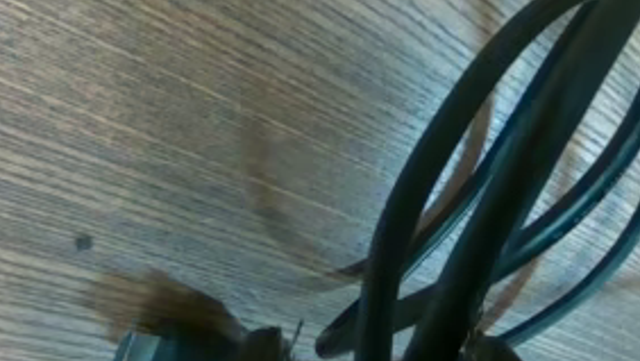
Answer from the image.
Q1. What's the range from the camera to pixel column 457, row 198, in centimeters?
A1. 20.3 centimeters

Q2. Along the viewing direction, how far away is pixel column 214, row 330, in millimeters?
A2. 195 millimeters

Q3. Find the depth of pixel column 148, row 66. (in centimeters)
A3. 15.8 centimeters

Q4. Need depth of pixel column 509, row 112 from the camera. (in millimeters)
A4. 204 millimeters

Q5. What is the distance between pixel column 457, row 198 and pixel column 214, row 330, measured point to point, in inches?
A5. 2.9 inches

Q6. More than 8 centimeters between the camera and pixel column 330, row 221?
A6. yes

